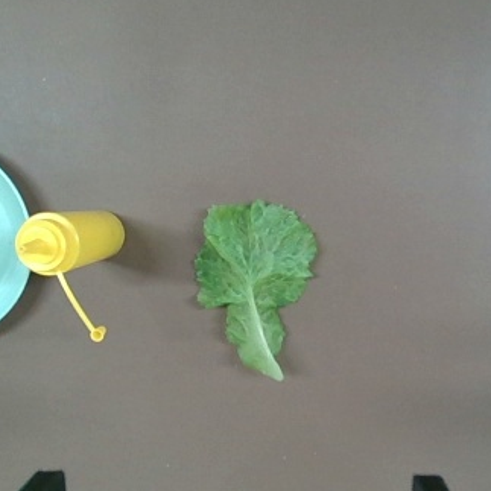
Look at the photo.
Query: Would a rightward swipe starting at the yellow squeeze bottle located at [58, 242], as seen by the camera, head toward the lettuce leaf located at [257, 253]?
Result: Yes
Query: To put the yellow squeeze bottle located at [58, 242] dead centre, is aiming the camera a bit more to the left the correct fix?
Result: Yes
